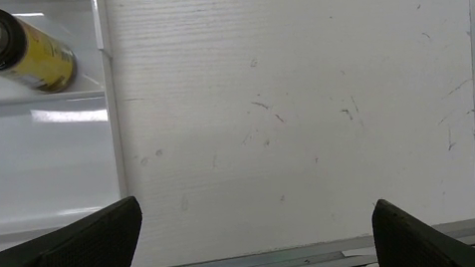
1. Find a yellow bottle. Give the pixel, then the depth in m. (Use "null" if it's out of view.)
(13, 50), 0.219 m
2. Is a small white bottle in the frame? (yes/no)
no
